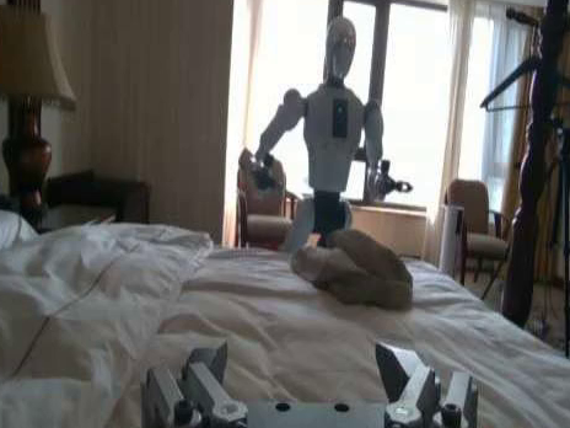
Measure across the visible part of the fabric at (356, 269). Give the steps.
True size ~ 38.6 cm
Edge pixels: (319, 247), (410, 302)
Size in pixels = sqrt((410 - 319)**2 + (302 - 247)**2) = 106 px
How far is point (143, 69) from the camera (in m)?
3.369
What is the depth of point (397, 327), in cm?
105.6
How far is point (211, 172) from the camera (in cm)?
348.5
